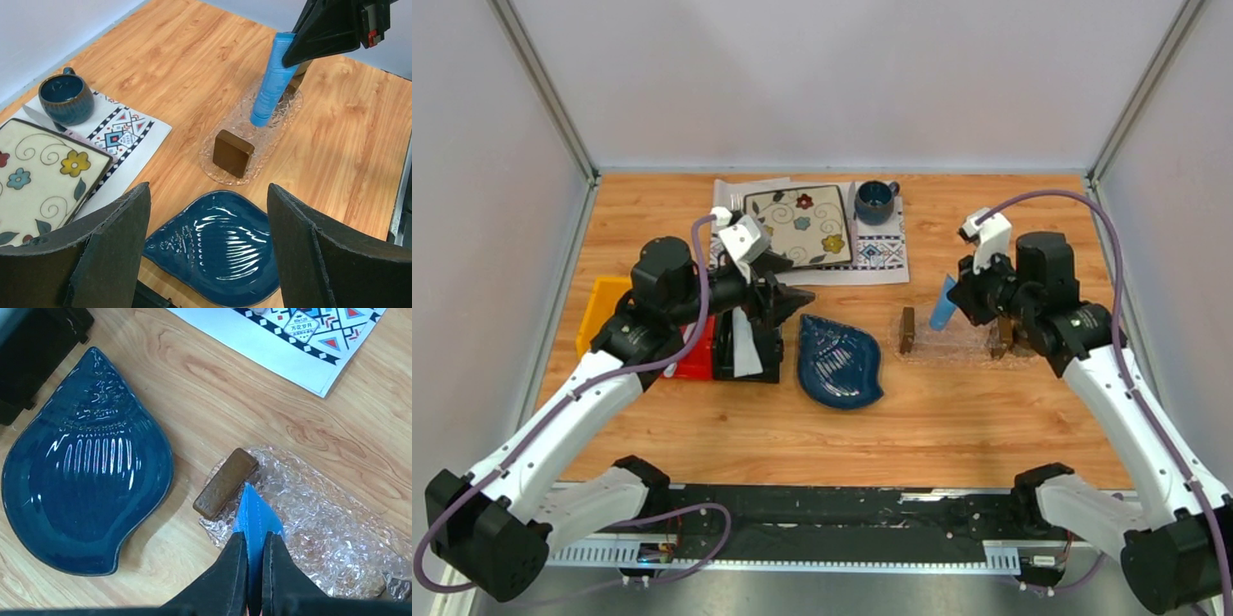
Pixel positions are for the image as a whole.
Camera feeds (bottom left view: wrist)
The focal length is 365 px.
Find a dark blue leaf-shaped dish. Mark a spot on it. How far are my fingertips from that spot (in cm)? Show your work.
Where the fingertips would meet: pixel (239, 543), depth ≈ 14.9 cm
Dark blue leaf-shaped dish: pixel (90, 502), depth ≈ 34.2 cm
Forward = object depth − fingertip depth = 34.2 − 14.9 = 19.3 cm
Right of the fingertips ≈ -14.8 cm
Down from the fingertips ≈ -1.6 cm
Total distance = √(forward² + right² + down²) = √(19.3² + (-14.8)² + (-1.6)²) = 24.4 cm
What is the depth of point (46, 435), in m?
0.346
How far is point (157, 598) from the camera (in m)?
0.349
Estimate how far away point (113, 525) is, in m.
0.334
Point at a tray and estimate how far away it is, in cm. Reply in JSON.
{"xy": [89, 476], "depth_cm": 34.6}
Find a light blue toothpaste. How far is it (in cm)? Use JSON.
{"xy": [256, 516], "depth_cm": 12.0}
